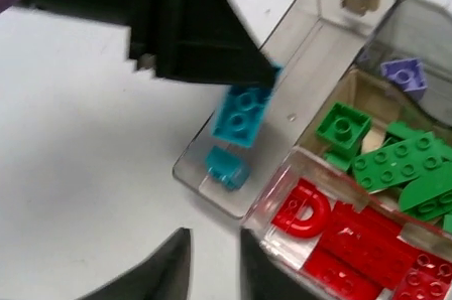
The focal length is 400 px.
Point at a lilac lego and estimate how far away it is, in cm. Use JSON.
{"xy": [405, 72], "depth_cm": 33.9}
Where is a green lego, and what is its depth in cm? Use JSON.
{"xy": [440, 190], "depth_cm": 27.1}
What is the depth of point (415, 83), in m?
0.340
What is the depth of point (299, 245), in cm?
34.3
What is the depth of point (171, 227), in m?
0.380
